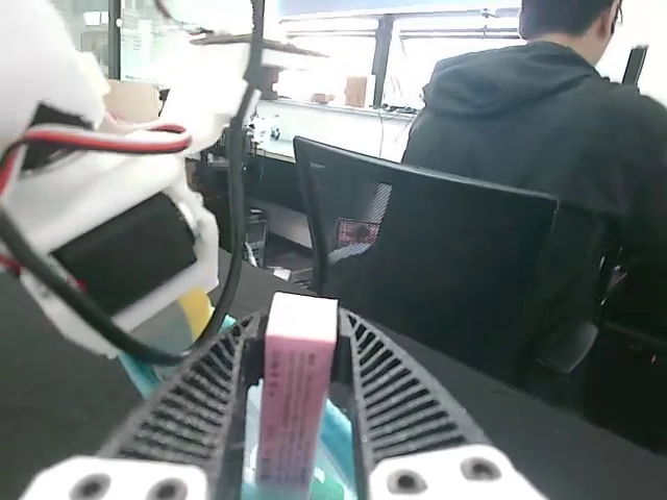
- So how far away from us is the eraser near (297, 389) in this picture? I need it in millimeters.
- 128 mm
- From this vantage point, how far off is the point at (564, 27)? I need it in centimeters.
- 76.2 cm
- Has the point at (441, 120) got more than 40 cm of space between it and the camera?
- Yes
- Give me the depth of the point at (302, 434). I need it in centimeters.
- 13.8 cm
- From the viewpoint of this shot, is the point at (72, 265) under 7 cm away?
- No
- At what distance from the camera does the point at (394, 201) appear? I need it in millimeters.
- 758 mm
